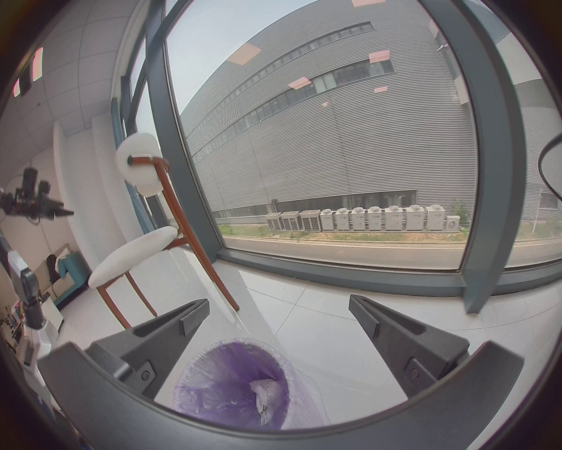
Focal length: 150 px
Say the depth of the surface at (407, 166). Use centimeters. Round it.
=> 35 centimeters
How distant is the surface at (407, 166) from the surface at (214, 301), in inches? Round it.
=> 38 inches
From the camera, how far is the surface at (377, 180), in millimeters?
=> 434 millimeters
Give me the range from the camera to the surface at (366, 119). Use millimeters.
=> 362 millimeters
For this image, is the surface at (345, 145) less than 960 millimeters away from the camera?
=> yes
